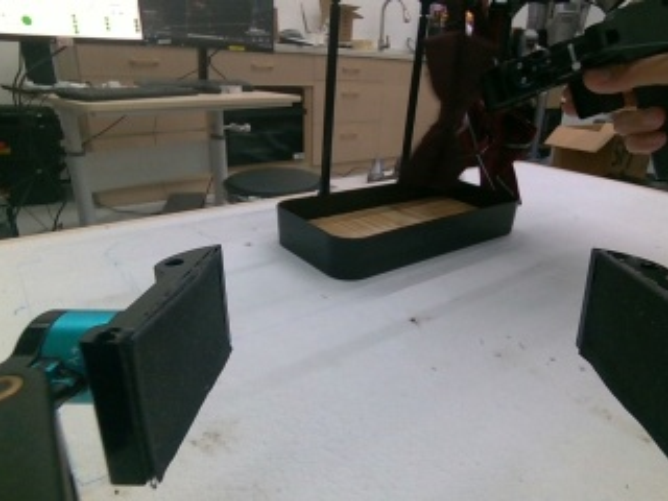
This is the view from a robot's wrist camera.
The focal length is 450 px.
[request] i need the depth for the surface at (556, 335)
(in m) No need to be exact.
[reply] Depth: 0.25 m.
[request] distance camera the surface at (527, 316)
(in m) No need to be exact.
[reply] About 0.27 m.
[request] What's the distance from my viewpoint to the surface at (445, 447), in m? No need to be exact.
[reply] 0.17 m from the camera.
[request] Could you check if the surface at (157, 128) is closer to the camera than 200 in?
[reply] Yes
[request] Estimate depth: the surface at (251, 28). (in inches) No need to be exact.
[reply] Roughly 73 in.
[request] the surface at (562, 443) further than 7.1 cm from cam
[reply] Yes
